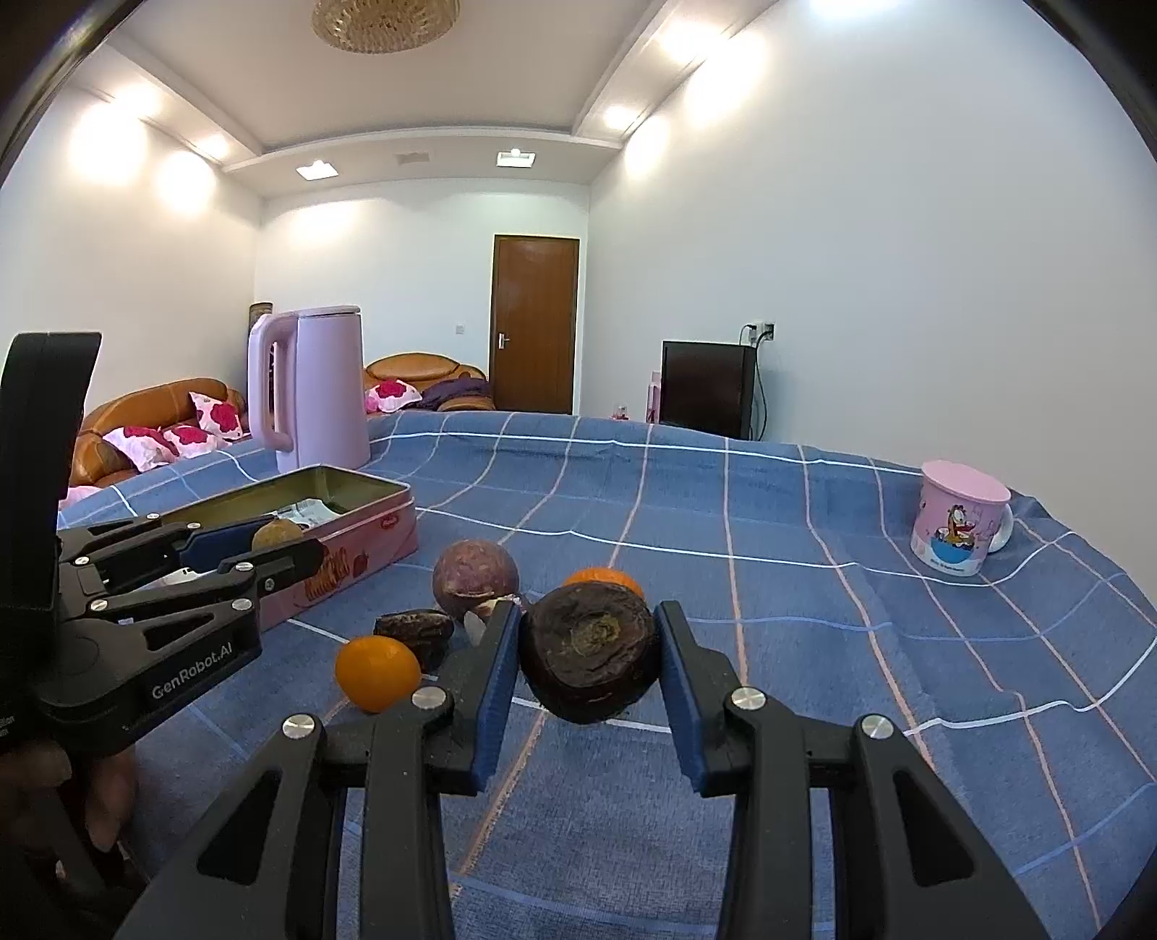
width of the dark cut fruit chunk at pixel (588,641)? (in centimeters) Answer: about 3.5 cm
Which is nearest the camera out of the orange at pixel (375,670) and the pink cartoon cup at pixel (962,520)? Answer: the orange
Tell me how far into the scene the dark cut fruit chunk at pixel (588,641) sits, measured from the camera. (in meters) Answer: about 0.105 m
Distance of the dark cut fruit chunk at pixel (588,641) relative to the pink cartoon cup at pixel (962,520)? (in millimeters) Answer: about 376 mm
